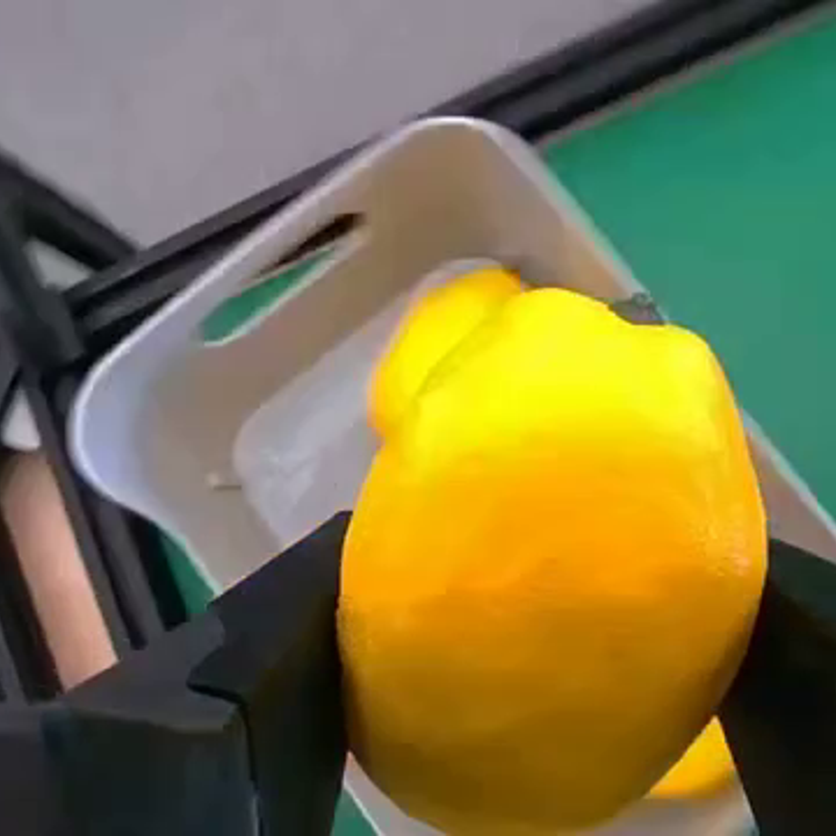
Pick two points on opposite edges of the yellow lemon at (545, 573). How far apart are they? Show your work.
True span ≈ 4.4 cm
Edge pixels: (357, 511), (747, 641)
Span in pixels = sqrt((747 - 357)^2 + (641 - 511)^2) = 411 px
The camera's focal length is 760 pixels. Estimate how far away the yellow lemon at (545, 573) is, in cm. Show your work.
Depth = focal length * true span / span in pixels = 760 * 4.4 / 411 = 8.1 cm
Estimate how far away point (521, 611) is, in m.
0.075
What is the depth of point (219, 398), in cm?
24.3
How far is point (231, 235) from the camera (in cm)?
27.2
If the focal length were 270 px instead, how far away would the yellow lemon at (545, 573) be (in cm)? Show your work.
Depth = focal length * true span / span in pixels = 270 * 4.4 / 411 = 2.9 cm
